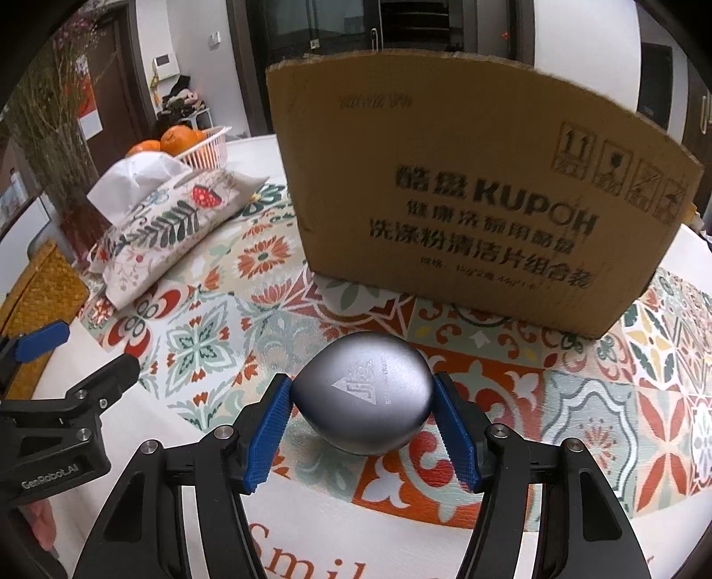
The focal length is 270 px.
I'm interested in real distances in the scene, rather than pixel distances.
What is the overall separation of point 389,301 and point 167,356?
172mm

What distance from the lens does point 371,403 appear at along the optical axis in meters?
0.09

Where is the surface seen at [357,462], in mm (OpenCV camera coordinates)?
(-1, 78, 121)

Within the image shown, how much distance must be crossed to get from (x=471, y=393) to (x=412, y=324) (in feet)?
0.19

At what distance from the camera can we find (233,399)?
147 mm

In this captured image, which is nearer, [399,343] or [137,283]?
[399,343]

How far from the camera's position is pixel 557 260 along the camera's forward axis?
0.379ft

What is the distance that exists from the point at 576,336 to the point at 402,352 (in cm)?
14.7

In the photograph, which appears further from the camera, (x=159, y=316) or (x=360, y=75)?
(x=159, y=316)

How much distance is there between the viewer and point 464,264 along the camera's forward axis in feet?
0.47

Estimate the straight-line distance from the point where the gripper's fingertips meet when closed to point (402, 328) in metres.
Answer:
0.05

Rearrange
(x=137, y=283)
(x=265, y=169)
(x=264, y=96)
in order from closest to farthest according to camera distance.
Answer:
1. (x=137, y=283)
2. (x=265, y=169)
3. (x=264, y=96)

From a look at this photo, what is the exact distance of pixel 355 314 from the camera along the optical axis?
18.2 centimetres

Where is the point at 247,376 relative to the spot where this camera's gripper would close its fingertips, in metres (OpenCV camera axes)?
(-0.071, 0.007, 0.028)

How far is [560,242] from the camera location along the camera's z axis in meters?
0.11

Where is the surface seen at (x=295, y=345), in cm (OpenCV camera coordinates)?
(-4.1, 2.5, 16.9)

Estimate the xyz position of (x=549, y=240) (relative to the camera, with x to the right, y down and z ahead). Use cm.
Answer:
(9.4, -3.3, 11.0)

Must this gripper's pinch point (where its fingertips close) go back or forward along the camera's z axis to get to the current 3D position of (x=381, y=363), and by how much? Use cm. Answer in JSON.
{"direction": "back", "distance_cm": 2.8}

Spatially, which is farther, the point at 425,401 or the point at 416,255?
the point at 416,255

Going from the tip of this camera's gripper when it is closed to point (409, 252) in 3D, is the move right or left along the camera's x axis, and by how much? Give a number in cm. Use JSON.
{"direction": "right", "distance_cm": 2.7}

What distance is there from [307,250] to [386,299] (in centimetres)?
6.4

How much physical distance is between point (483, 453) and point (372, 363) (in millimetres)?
52

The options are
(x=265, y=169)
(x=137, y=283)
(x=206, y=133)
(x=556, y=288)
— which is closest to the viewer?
(x=556, y=288)

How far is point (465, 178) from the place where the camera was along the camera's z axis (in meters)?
0.11

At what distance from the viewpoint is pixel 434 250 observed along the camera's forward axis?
14.5 cm

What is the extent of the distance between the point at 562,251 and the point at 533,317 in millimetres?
57

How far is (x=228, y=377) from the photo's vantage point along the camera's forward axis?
0.514 ft
